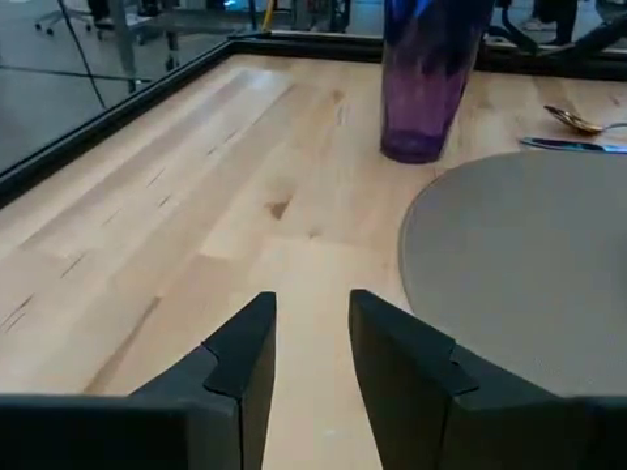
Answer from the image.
Q: Along the viewing direction, how far away is the teal-handled knife located at (551, 144)? In m, please.
A: 0.427
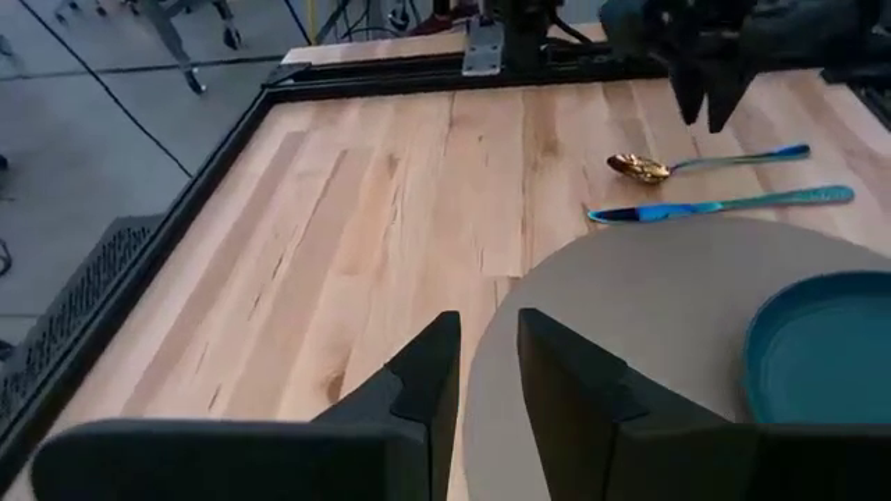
Q: Along the viewing direction, how far away is the utensil located at (827, 194)? In m, please.
A: 0.402
